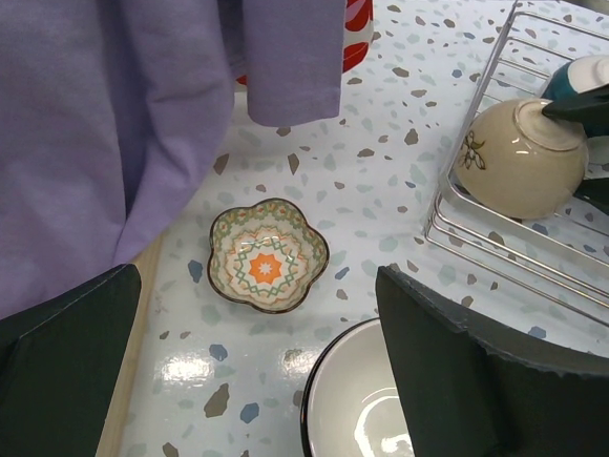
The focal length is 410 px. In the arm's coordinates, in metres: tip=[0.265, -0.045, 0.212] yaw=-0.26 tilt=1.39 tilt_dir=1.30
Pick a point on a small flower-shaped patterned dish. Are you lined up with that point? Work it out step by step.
Small flower-shaped patterned dish: pixel (269, 253)
Spot straight below the gripper: (260, 373)
Offset right in the image ~ 0.006 m
Offset up in the image ~ 0.100 m
Image right, in the arm's axes = (cos(yaw), sin(yaw)) = (cos(-0.26), sin(-0.26)) = (0.966, -0.257)
Image up, in the arm's axes = (-sin(yaw), cos(yaw)) = (0.257, 0.966)
Move = offset right * image right + offset up * image up = 0.006 * (0.966, -0.257) + 0.100 * (0.257, 0.966) = (0.031, 0.095) m
Goal = tip + move = (0.265, -0.045) + (0.031, 0.095) = (0.296, 0.050) m
Distance to move = sqrt(0.031**2 + 0.095**2) = 0.100 m
Lined up (within 0.02 m)? 0.100 >= 0.02, so no
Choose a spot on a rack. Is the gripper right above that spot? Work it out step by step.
Rack: pixel (483, 236)
Spot straight below the gripper: (260, 373)
Offset right in the image ~ 0.210 m
Offset up in the image ~ 0.121 m
Image right, in the arm's axes = (cos(yaw), sin(yaw)) = (cos(-0.26), sin(-0.26)) = (0.966, -0.257)
Image up, in the arm's axes = (-sin(yaw), cos(yaw)) = (0.257, 0.966)
Move = offset right * image right + offset up * image up = 0.210 * (0.966, -0.257) + 0.121 * (0.257, 0.966) = (0.234, 0.063) m
Goal = tip + move = (0.265, -0.045) + (0.234, 0.063) = (0.499, 0.018) m
Distance to move = sqrt(0.234**2 + 0.063**2) = 0.242 m
Lined up (within 0.02 m)? 0.242 >= 0.02, so no
